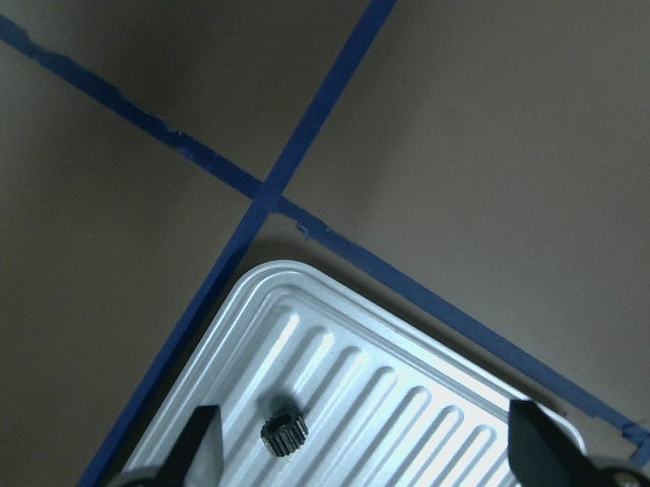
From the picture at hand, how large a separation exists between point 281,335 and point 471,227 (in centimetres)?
10.7

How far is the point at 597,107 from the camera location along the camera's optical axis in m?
0.214

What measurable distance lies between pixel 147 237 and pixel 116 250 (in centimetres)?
1.7

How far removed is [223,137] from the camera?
0.719 ft

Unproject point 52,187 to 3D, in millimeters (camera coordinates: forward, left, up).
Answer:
(225, 134, 26)

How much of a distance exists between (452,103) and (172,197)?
138mm

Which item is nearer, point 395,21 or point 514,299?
point 395,21

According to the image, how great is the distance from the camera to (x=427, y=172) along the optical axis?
0.220 meters

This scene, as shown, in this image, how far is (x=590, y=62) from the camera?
210mm

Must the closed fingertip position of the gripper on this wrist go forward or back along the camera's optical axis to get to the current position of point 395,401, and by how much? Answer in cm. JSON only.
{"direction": "forward", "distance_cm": 8.1}

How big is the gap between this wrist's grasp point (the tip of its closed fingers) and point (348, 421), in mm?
90

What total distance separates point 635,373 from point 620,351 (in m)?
0.015

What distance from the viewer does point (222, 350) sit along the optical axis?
0.773 ft

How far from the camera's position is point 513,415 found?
0.143m

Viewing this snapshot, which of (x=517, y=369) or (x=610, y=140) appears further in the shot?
(x=517, y=369)

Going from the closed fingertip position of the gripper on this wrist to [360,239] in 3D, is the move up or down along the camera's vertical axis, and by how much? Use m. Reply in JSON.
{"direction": "up", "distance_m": 0.060}

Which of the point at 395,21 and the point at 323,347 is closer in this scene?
the point at 395,21

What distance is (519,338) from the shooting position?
234mm

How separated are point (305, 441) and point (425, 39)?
207 millimetres

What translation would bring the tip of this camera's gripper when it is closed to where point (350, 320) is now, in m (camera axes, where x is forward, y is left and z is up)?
(0.072, 0.001, 0.021)

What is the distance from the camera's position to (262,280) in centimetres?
22.8

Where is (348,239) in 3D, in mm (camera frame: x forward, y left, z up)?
(227, -9, 0)

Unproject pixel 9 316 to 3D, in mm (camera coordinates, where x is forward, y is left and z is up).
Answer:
(238, 163, -39)

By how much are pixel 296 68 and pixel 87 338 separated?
6.67 inches

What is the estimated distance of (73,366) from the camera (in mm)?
242
